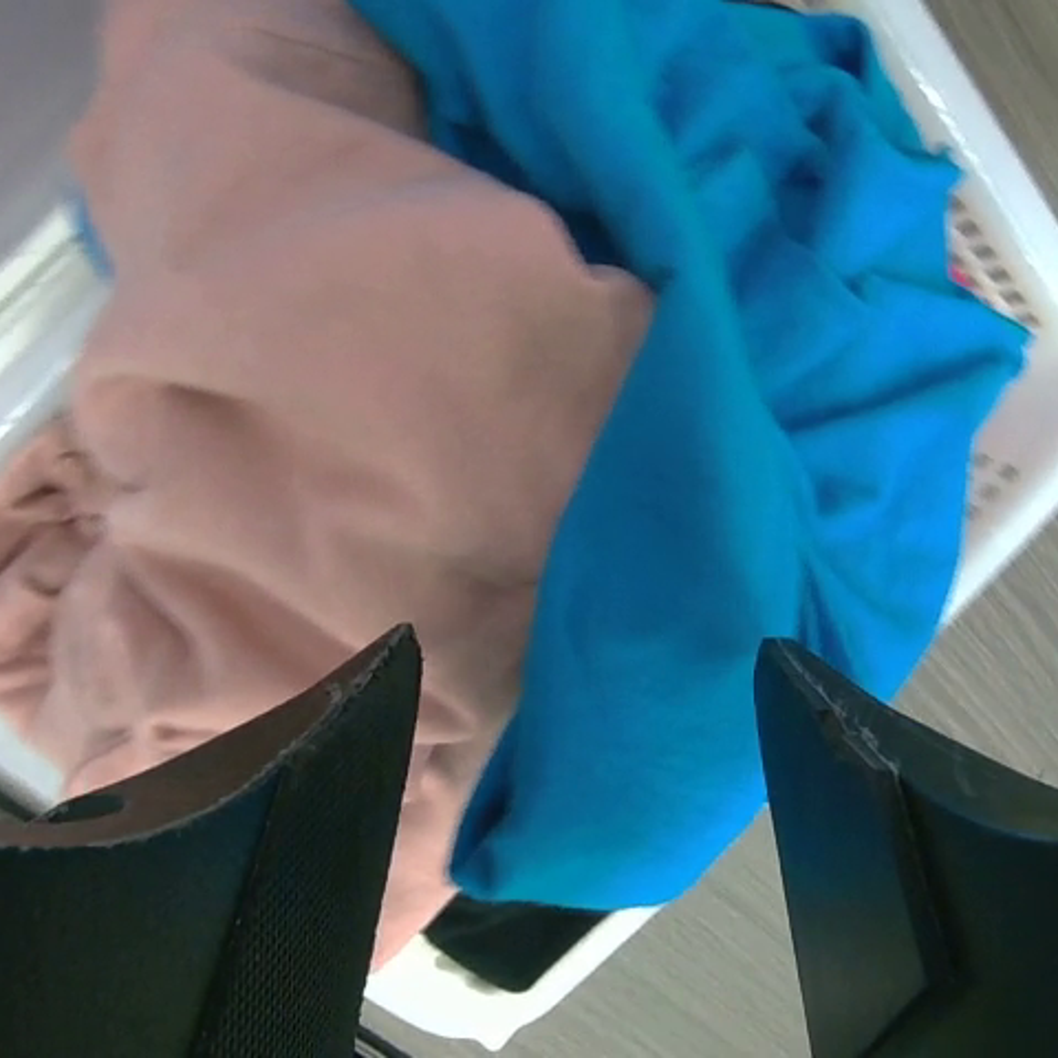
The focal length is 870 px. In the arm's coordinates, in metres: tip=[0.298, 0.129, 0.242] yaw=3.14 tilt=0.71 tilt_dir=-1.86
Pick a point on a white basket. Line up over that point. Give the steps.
White basket: pixel (1045, 439)
Spot straight below the gripper: (595, 639)
Gap right in the picture ≈ 0.202 m
Gap up in the picture ≈ 0.019 m
Picture right, in the arm's axes = (cos(yaw), sin(yaw)) = (cos(3.14), sin(3.14)) = (-1.000, 0.002)
Picture up, in the arm's axes = (-sin(yaw), cos(yaw)) = (-0.002, -1.000)
Move = gap right · picture right + gap up · picture up = 0.202 · (-1.000, 0.002) + 0.019 · (-0.002, -1.000) = (-0.202, -0.019) m
Target = tip + move = (0.298, 0.129) + (-0.202, -0.019) = (0.096, 0.110) m
Length of the move = √((-0.202)² + (-0.019)²) = 0.203 m
Lined up to begin with (within 0.02 m)? 0.203 ≥ 0.02, so no
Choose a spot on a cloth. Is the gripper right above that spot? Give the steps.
Cloth: pixel (355, 358)
Spot straight below the gripper: (595, 639)
Gap right in the picture ≈ -0.038 m
Gap up in the picture ≈ 0.048 m
Picture right, in the arm's axes = (cos(yaw), sin(yaw)) = (cos(3.14), sin(3.14)) = (-1.000, 0.002)
Picture up, in the arm's axes = (-sin(yaw), cos(yaw)) = (-0.002, -1.000)
Move = gap right · picture right + gap up · picture up = -0.038 · (-1.000, 0.002) + 0.048 · (-0.002, -1.000) = (0.038, -0.048) m
Target = tip + move = (0.298, 0.129) + (0.038, -0.048) = (0.336, 0.081) m
Length of the move = √(0.038² + (-0.048)²) = 0.061 m
Lined up (within 0.02 m)? 0.061 ≥ 0.02, so no
